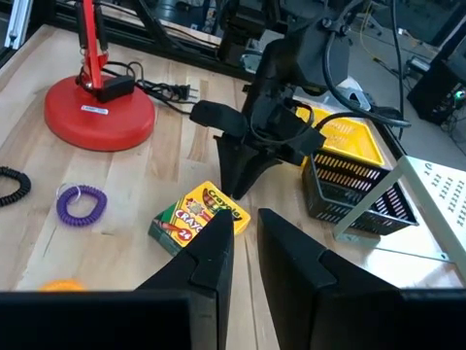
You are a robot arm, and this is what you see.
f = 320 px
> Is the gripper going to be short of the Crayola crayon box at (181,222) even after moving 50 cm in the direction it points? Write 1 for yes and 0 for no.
0
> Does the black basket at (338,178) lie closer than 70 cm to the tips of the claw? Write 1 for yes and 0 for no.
1
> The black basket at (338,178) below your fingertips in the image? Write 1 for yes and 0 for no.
0
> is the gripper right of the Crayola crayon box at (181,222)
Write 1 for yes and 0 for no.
1
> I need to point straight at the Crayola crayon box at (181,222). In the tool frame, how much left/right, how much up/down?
left 5.5 cm, down 11.9 cm
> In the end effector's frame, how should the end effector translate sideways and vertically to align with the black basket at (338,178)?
right 18.0 cm, down 13.6 cm
